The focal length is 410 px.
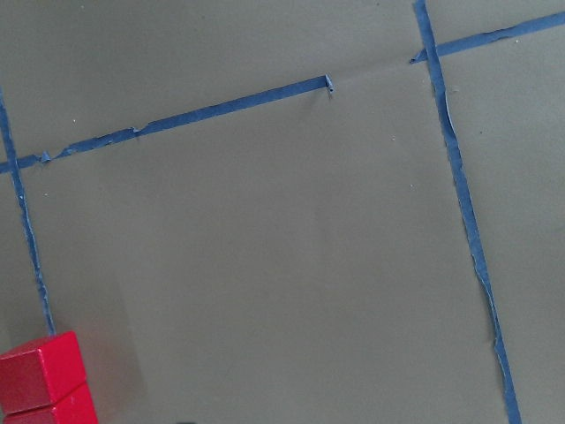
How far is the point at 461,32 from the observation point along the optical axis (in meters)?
0.344

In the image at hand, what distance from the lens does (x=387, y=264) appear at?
355 millimetres

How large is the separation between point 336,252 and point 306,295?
1.85 inches

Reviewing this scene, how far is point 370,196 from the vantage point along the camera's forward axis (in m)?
0.355

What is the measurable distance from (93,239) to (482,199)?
0.350 meters

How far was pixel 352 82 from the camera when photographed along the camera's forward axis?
13.95 inches

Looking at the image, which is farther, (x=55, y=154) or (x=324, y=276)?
(x=55, y=154)

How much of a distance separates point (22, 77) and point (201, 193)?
206 millimetres

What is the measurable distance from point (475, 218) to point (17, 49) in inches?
17.59

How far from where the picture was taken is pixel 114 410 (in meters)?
0.384

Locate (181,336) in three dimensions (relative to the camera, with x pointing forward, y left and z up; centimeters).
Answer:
(37.5, 9.4, -11.5)

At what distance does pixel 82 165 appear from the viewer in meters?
0.381

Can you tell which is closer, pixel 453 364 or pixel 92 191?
pixel 453 364

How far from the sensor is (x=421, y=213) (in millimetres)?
351

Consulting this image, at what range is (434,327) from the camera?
352 mm

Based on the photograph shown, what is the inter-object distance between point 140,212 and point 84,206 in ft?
0.182

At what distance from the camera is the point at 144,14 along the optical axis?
0.372m

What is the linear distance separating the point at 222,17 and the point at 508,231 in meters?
0.310

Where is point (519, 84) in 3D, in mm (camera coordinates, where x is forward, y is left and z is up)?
(340, -197, 105)

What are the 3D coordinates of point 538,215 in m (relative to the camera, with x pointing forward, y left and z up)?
(0.341, -0.213, -0.004)

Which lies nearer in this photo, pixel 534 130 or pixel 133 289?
pixel 534 130
